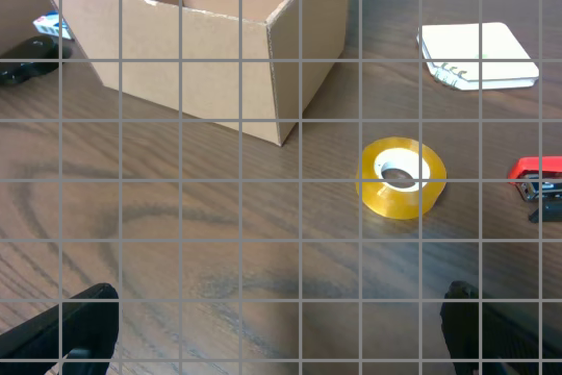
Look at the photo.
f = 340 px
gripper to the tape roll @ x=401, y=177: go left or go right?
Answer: right
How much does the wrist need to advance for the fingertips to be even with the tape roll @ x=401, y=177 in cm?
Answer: 14.7 centimeters
